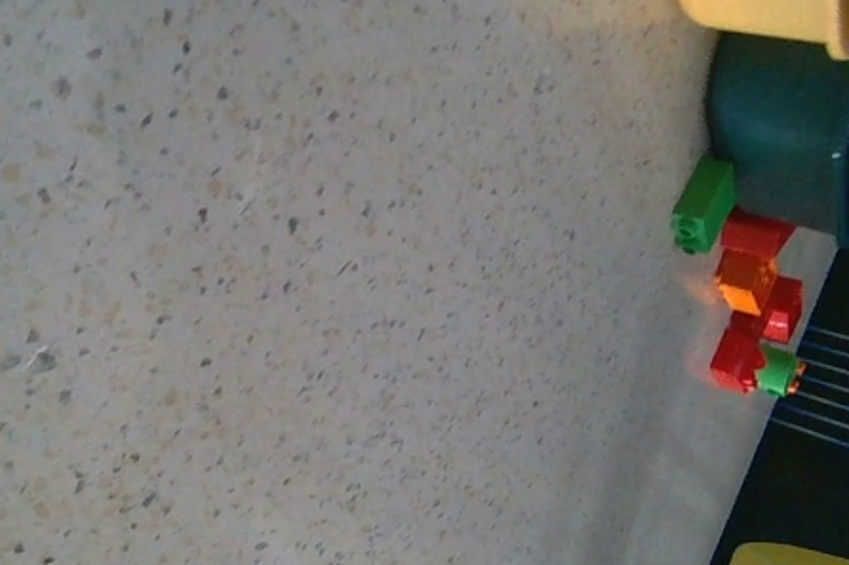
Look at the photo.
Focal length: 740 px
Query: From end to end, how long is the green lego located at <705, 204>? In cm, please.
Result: That's around 5.0 cm.
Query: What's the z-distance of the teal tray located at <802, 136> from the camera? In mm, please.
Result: 334 mm.
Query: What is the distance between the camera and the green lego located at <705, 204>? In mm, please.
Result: 372 mm or so.
